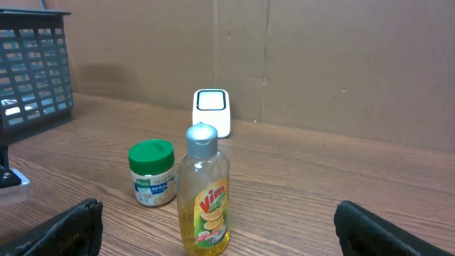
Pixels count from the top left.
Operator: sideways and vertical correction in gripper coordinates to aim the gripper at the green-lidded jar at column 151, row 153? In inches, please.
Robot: 4.3 inches to the left, 4.1 inches down
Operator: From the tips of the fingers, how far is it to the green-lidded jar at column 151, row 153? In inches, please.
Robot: 10.3 inches
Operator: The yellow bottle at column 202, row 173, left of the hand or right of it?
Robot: left
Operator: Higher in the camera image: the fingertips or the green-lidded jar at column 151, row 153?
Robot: the green-lidded jar at column 151, row 153
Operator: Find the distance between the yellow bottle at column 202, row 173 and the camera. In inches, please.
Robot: 9.0 inches
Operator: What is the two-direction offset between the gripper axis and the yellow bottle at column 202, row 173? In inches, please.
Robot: 0.9 inches to the left, 2.6 inches down
